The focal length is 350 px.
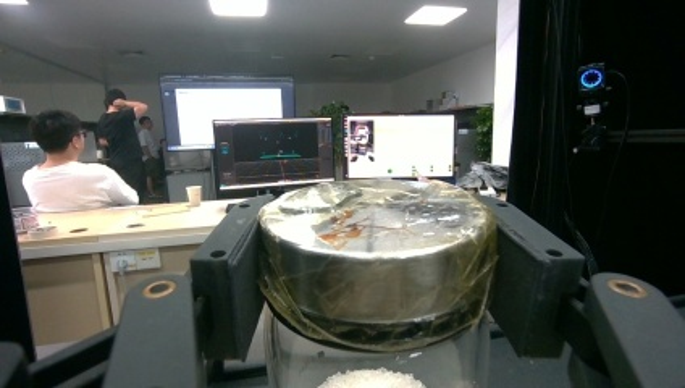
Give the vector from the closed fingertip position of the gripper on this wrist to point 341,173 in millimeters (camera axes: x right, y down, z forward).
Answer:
(-4, -113, 1777)

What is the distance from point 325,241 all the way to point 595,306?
51 mm

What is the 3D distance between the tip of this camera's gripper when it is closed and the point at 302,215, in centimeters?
3.3

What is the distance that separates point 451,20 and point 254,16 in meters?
2.111

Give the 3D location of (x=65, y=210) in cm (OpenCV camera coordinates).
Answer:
(-131.4, 8.3, 165.9)

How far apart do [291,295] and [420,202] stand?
4.0 cm

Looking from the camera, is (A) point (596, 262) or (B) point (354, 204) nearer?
(B) point (354, 204)

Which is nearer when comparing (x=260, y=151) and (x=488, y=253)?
(x=488, y=253)

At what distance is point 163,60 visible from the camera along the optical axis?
14.683 ft

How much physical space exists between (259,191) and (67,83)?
182.34 inches

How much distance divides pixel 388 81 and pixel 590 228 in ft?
17.528

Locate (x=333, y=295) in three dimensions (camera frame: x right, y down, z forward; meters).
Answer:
(-0.001, 0.020, 0.070)

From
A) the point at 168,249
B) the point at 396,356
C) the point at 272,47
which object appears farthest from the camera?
the point at 272,47

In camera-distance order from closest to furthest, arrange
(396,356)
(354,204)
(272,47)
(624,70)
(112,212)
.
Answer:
1. (396,356)
2. (354,204)
3. (624,70)
4. (112,212)
5. (272,47)

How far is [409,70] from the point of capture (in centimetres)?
568.5

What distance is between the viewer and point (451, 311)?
7.2cm

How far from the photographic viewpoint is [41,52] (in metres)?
3.947

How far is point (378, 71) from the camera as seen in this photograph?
559.3cm

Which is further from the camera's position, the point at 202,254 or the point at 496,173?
the point at 496,173

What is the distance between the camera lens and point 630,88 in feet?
3.342

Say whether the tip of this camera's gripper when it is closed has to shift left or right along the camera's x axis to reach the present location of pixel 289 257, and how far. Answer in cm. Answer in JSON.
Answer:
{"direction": "left", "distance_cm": 2.1}

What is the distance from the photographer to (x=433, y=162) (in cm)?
186.2

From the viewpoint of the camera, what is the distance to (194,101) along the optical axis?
345.5cm

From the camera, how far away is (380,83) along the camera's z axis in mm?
6029

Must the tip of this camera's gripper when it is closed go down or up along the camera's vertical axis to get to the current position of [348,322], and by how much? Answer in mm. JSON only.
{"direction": "down", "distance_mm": 19}

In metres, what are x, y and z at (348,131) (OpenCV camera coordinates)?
(0.040, -0.324, 1.835)

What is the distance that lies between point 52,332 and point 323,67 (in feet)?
15.218
